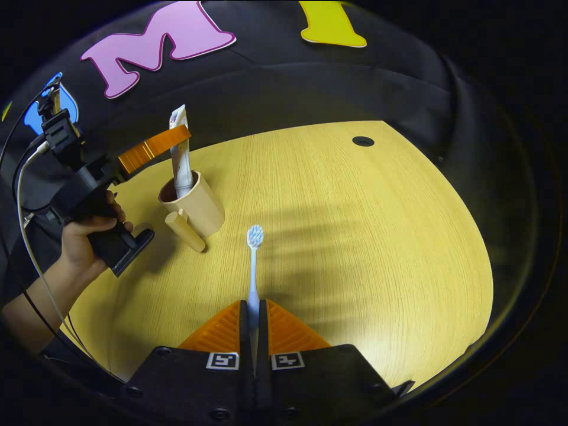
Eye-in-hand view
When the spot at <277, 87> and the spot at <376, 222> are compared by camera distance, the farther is the spot at <277, 87>.
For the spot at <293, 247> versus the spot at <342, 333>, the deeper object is the spot at <293, 247>.
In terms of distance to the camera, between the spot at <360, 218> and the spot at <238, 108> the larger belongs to the spot at <238, 108>.
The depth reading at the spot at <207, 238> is 31 cm.
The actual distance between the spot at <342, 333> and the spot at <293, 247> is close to 15 cm.
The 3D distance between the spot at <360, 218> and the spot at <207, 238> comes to 26 cm.
